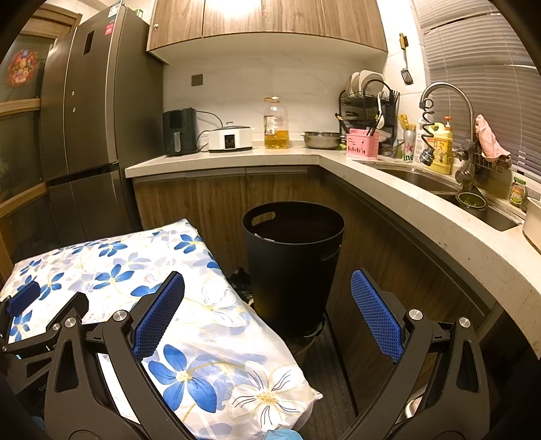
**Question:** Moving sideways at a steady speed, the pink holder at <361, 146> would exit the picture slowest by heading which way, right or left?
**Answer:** left

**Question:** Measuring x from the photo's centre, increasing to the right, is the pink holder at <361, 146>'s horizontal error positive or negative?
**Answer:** positive

